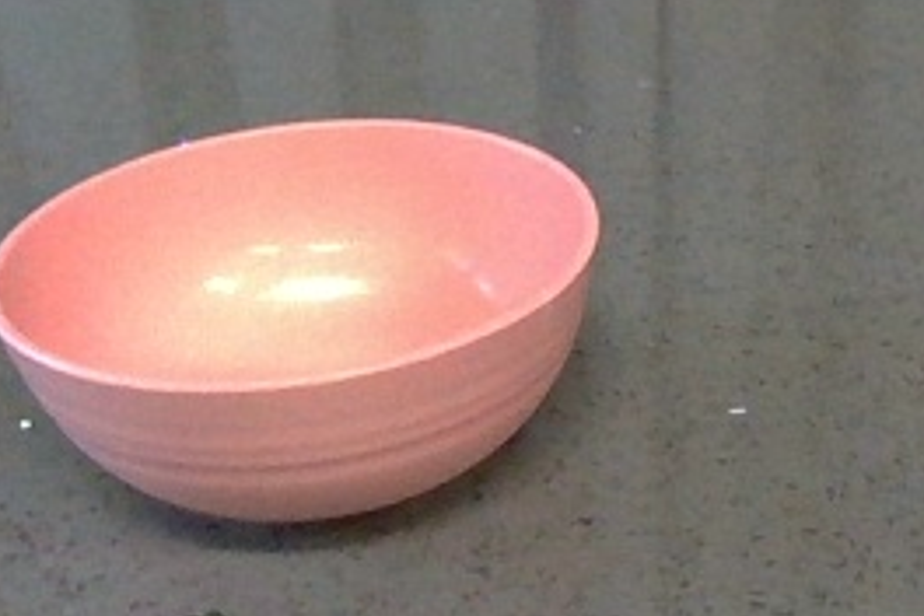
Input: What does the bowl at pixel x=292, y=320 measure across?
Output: Approximately 11.8 cm.
